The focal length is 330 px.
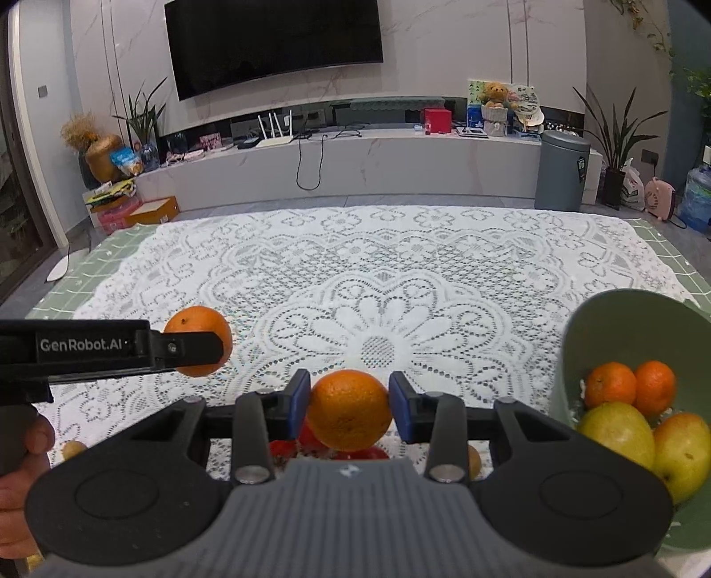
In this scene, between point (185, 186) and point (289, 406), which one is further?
point (185, 186)

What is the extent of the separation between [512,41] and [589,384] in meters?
1.908

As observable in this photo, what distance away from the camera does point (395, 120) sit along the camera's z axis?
1693mm

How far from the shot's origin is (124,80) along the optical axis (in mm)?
1506

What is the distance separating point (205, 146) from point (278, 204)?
727mm

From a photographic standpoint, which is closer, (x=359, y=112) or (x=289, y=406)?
(x=289, y=406)

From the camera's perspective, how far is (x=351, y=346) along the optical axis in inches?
11.35

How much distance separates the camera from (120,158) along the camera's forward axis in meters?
1.710

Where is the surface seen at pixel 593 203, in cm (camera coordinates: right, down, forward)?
(137.7, -54.0, 146.1)

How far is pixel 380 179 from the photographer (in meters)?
1.615

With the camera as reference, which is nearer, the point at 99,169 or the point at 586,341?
the point at 586,341

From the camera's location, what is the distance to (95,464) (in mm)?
46

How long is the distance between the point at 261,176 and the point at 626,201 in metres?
2.160

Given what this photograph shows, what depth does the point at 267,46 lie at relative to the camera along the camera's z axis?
1.355m

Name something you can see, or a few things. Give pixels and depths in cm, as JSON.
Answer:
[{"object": "green bowl", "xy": [622, 320], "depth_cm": 18.8}]

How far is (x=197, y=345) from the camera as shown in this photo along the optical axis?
0.157 metres

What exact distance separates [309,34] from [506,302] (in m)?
1.723

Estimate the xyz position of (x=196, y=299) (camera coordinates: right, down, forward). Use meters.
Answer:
(-0.185, 0.000, 0.373)
